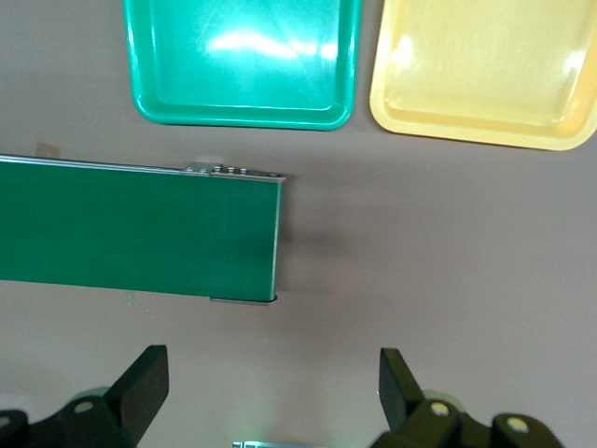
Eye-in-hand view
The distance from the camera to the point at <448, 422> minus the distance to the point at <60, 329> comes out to -45.0 cm.
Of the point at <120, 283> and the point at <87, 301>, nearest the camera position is the point at <120, 283>.
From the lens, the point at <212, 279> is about 43.6 cm away.
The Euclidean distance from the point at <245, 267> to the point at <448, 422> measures 35.1 cm.
